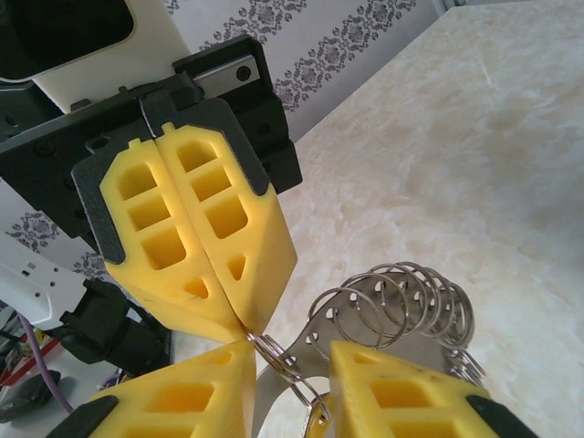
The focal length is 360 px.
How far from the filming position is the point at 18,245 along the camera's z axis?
40.0cm

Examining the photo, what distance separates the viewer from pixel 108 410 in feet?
0.198

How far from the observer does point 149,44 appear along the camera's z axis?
12.3 centimetres

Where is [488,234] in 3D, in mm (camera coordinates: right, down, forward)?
(173, 11, 313)

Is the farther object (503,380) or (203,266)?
(503,380)

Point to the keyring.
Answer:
(392,296)

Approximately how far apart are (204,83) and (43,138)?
0.191 feet

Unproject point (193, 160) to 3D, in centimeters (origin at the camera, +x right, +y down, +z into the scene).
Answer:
(-3.1, -2.0, 11.4)

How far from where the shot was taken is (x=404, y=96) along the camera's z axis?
561 millimetres

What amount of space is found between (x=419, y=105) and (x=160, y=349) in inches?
19.92

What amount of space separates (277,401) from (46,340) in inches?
29.09

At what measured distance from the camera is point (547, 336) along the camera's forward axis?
0.237 metres

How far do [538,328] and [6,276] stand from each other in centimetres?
49.3

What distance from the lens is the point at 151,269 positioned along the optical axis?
3.73 inches

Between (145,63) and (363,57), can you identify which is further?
(363,57)

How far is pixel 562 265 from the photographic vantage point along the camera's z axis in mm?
259

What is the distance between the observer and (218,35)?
635mm

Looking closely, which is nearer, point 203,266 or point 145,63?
point 203,266
